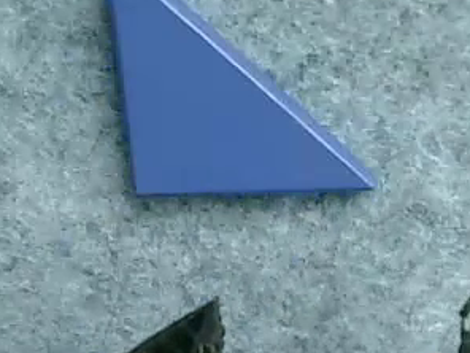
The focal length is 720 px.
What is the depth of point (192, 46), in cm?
12.9
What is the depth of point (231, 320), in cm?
15.6
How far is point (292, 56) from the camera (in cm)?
13.5
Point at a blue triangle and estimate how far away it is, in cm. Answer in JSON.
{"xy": [211, 129], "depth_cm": 13.3}
